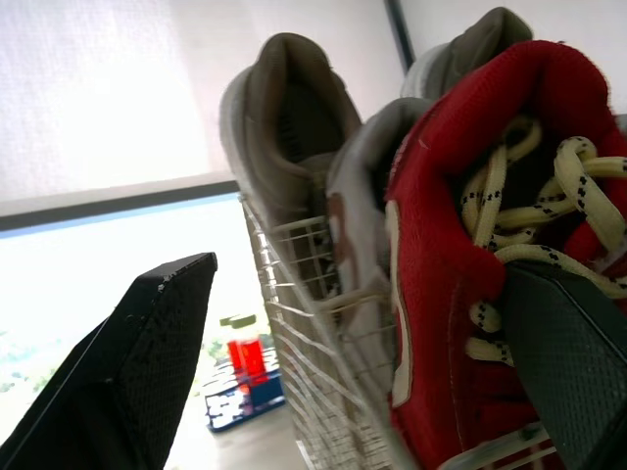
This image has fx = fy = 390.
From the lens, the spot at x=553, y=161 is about 3.9 inches away.
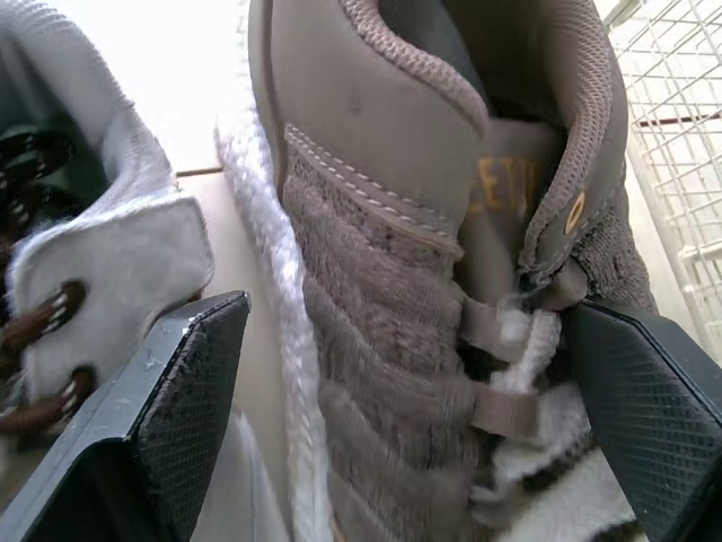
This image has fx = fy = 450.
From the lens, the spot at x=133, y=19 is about 6.4 inches away.
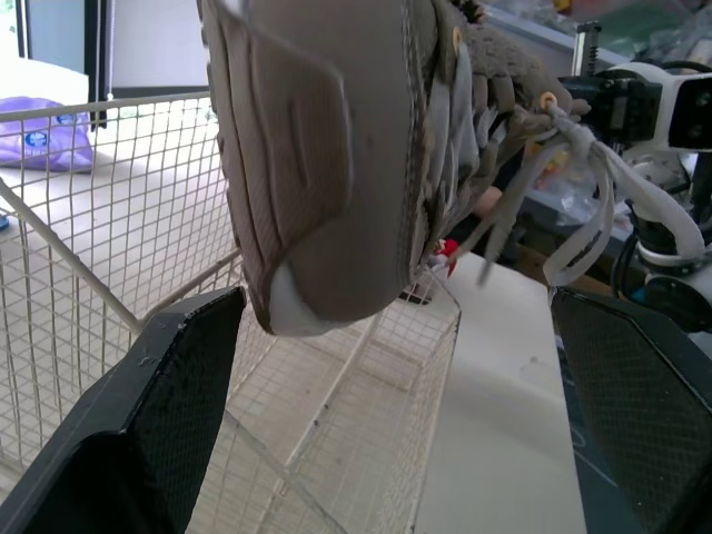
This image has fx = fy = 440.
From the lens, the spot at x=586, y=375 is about 3.4 inches away.
